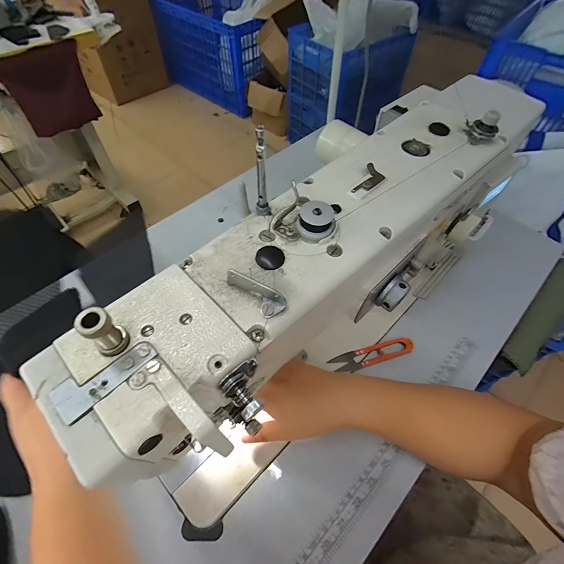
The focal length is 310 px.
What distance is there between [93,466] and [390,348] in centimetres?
36.7

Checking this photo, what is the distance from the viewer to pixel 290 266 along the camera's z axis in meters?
0.220

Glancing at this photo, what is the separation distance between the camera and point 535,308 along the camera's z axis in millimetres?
663

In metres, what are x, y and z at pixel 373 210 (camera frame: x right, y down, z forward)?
(0.078, -0.060, 0.263)

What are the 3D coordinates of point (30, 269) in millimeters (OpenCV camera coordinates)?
(-767, -40, 944)

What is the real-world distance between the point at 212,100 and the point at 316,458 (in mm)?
2501

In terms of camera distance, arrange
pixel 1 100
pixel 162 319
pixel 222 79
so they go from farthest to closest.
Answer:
1. pixel 222 79
2. pixel 1 100
3. pixel 162 319

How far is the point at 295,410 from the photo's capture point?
1.076 feet

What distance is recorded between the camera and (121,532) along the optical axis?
0.242 meters

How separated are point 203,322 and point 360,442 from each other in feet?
0.899

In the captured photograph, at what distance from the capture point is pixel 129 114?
2.156 meters

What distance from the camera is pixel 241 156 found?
2.086 meters

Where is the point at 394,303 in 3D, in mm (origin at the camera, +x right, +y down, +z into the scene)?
(112, 21, 308)

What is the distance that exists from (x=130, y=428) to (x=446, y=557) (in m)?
0.488

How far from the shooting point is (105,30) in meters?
1.027

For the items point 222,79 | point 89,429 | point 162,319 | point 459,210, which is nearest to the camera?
point 89,429

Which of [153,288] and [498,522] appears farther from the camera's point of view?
[498,522]

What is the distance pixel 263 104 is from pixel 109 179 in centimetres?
105.1

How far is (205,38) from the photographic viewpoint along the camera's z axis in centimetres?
192.8

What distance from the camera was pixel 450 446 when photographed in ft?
1.024

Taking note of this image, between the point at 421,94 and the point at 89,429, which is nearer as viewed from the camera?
the point at 89,429

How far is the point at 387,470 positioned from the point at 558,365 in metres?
1.381

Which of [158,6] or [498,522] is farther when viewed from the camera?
[158,6]
